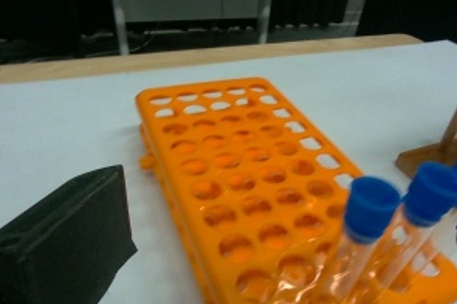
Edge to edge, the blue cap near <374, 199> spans 0.5 inches.
